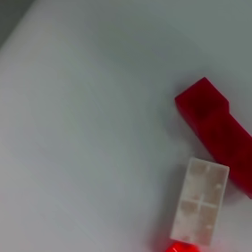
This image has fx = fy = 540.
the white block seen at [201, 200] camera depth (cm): 20.5
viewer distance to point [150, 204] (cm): 21.5
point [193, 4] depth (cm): 22.9
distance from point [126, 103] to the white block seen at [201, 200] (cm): 5.0
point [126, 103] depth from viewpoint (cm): 22.2
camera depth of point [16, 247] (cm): 21.1
